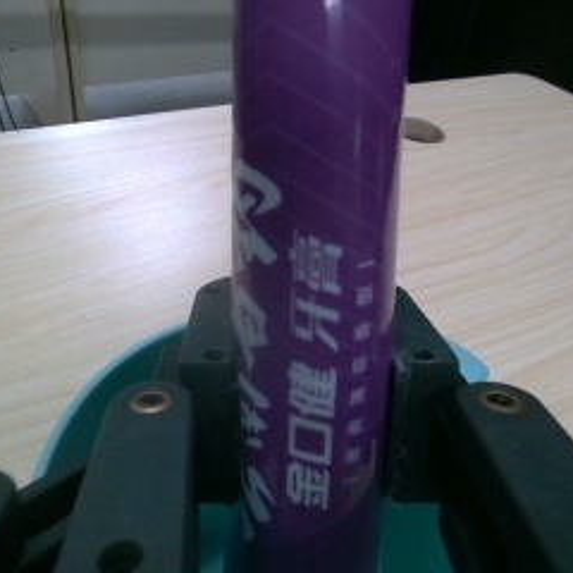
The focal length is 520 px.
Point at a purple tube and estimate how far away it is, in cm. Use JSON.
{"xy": [321, 51], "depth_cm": 5.9}
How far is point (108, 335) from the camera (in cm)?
23.7
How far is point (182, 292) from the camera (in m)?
0.263
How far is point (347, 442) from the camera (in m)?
0.073
